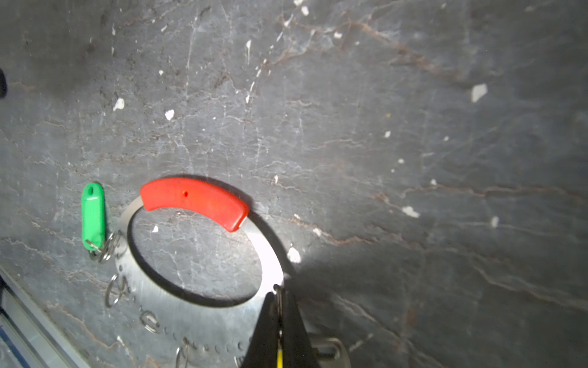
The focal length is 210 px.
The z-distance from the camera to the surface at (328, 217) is 9.8 cm.
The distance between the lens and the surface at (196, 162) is 12.6 cm.
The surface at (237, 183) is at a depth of 11.6 cm.
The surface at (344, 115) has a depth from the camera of 9.4 cm.
